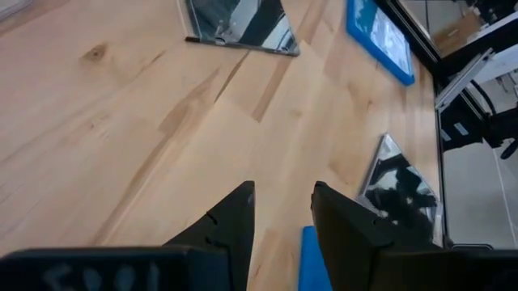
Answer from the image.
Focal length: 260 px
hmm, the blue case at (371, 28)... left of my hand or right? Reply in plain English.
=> In this image, the blue case at (371, 28) sits on the gripper's right.
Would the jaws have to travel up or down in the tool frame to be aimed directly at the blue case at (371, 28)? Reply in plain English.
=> For pointing at the blue case at (371, 28), the required vertical shift in the tool frame is up.
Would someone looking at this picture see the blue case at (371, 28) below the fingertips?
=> No.
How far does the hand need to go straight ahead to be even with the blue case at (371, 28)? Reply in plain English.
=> For the fingertips to be even with the blue case at (371, 28), the arm must advance 15.7 in.
